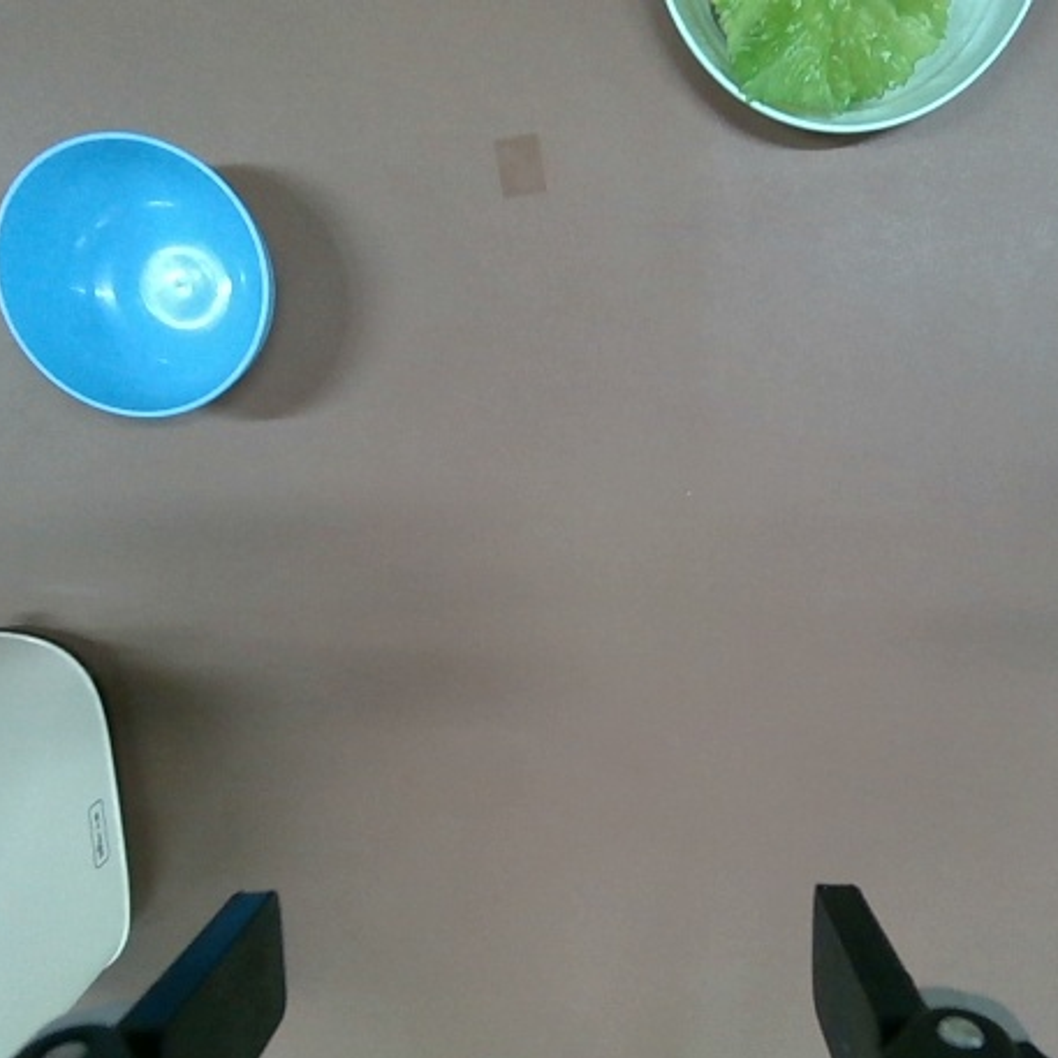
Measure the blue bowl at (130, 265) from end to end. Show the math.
Physical size ≈ 13.4 cm
Endpoints: (38, 366), (223, 181)
Apparent size = √((223 - 38)² + (366 - 181)²) = 262 px
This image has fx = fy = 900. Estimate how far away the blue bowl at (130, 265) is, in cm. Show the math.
Depth = focal length · physical size / apparent size = 900 · 13.4 / 262 = 46.0 cm
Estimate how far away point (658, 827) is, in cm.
56.9
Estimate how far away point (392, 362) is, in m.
0.501
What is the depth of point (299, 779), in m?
0.557
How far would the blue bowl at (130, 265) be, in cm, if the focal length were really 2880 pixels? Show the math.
Depth = focal length · physical size / apparent size = 2880 · 13.4 / 262 = 147.3 cm
